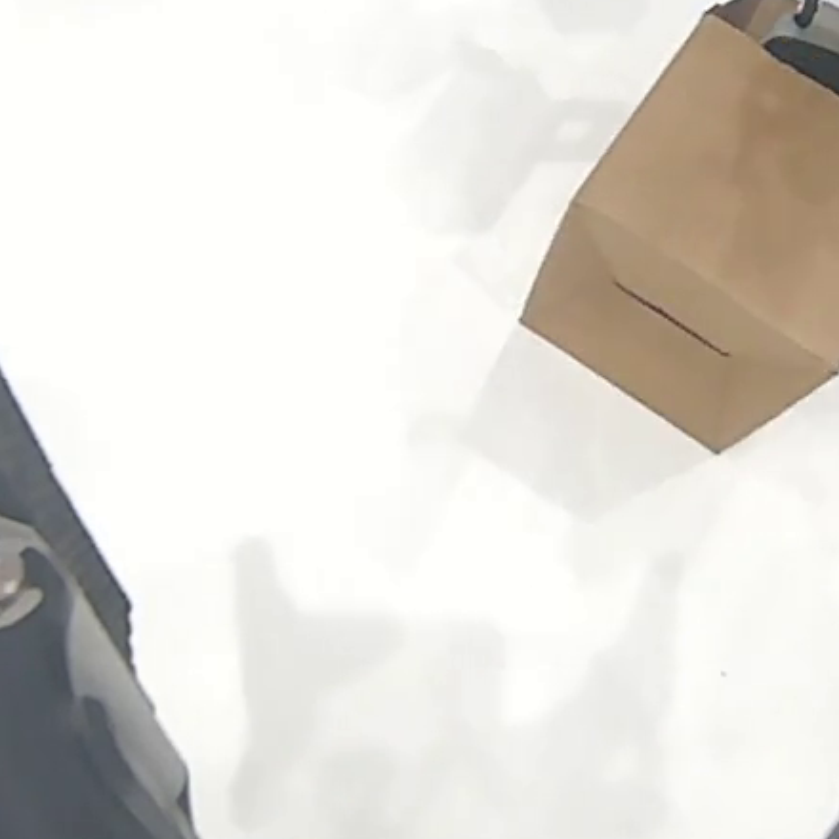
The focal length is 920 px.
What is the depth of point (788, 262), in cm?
23.8
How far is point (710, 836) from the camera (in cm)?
25.4
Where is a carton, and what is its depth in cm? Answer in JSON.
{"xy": [714, 233], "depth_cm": 23.8}
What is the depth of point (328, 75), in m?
0.33
